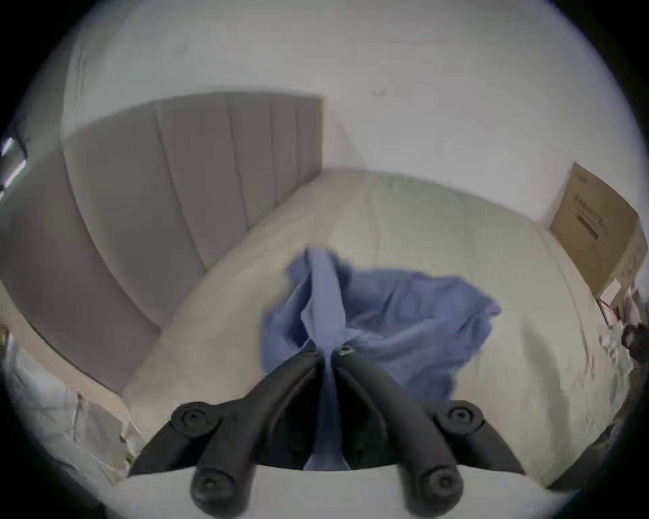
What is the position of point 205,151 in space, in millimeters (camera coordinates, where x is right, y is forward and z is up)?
(-216, 268, 198)

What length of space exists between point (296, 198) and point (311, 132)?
0.318 m

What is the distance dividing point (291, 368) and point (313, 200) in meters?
0.596

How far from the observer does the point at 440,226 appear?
1.665ft

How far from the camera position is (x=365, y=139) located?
0.811m

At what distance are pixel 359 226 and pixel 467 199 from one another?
662mm

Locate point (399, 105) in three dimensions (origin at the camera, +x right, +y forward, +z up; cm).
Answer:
(33.9, 64.7, 70.8)

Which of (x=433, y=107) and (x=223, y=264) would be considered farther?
(x=433, y=107)

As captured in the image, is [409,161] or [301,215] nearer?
[301,215]

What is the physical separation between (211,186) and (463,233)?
2.207 feet

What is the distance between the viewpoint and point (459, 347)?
0.227 m

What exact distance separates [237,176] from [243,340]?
1.108 ft

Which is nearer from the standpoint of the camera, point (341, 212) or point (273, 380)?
point (273, 380)

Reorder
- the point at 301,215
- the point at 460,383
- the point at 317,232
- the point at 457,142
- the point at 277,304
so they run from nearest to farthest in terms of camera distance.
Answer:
the point at 460,383
the point at 277,304
the point at 317,232
the point at 301,215
the point at 457,142

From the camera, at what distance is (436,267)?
1.247 ft

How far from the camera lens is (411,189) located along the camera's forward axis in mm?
734

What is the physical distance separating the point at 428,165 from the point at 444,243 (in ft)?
1.898

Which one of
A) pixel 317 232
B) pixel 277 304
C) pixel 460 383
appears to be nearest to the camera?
pixel 460 383

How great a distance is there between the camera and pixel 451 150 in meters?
0.693

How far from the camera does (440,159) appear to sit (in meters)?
0.747

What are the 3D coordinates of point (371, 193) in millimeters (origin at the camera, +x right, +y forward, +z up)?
(174, 676, 252)

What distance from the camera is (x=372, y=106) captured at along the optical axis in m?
0.689

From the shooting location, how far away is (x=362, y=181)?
0.777m
